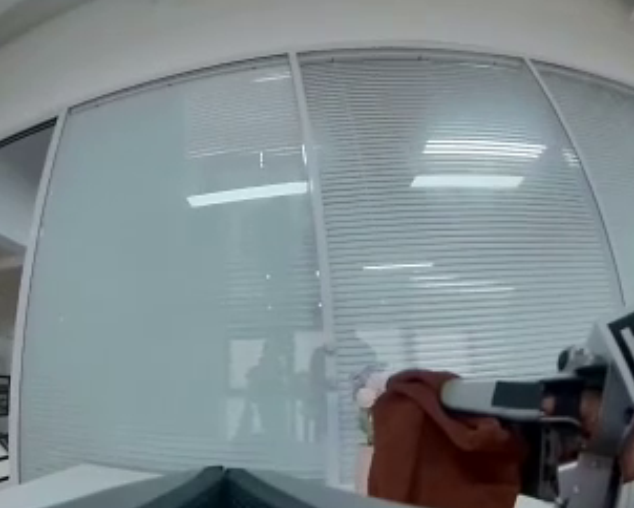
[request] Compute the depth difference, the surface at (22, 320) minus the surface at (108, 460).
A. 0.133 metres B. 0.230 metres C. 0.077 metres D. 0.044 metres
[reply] A.
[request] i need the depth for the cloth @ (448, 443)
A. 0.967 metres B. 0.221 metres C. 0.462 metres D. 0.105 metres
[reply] B.
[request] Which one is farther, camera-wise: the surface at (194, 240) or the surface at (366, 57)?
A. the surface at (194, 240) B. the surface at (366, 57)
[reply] B.
